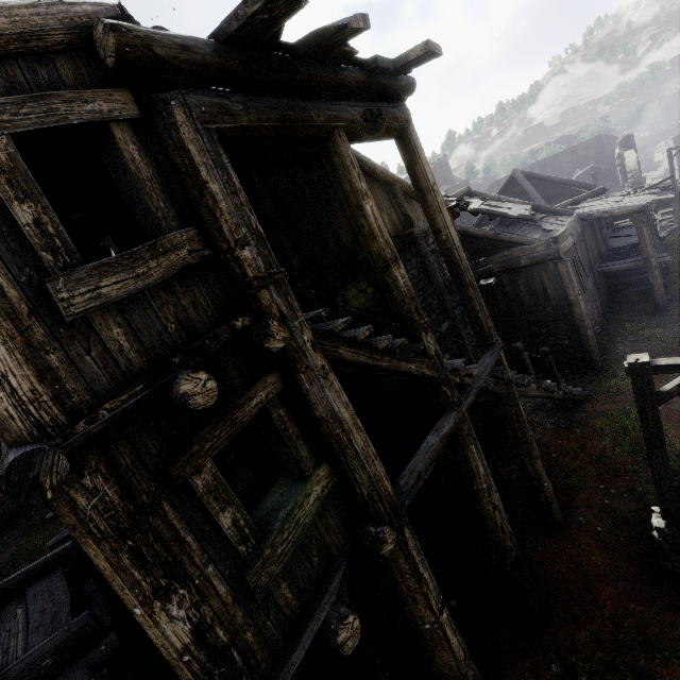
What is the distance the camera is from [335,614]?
10.8 feet

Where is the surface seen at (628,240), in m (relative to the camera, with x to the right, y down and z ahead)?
(16.62, -5.73, 19.59)

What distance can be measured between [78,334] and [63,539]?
7.57 meters

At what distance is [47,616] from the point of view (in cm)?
408

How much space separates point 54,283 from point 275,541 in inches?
113

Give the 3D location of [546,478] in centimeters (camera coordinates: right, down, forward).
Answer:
(492, 330, 809)

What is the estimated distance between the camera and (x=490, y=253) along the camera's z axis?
1459 centimetres

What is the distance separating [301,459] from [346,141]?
4.27 meters

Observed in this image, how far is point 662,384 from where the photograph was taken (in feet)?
38.2

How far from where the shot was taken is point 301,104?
165 inches

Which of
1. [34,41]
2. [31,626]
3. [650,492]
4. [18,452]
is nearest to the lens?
[18,452]

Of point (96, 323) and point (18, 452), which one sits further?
point (96, 323)

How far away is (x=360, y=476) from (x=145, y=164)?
3.87 meters

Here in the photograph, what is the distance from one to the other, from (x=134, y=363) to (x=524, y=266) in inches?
576

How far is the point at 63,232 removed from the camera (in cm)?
255

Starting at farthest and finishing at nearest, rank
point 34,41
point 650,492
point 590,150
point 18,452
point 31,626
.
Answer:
point 590,150, point 650,492, point 31,626, point 34,41, point 18,452

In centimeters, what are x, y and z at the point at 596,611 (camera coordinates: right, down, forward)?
(507, 537, 672)

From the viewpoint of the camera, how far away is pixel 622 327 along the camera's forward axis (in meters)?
15.5

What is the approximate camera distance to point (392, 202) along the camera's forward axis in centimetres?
951

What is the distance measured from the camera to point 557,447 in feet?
35.3

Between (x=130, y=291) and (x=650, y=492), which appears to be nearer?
(x=130, y=291)

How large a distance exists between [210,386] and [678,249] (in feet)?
94.5
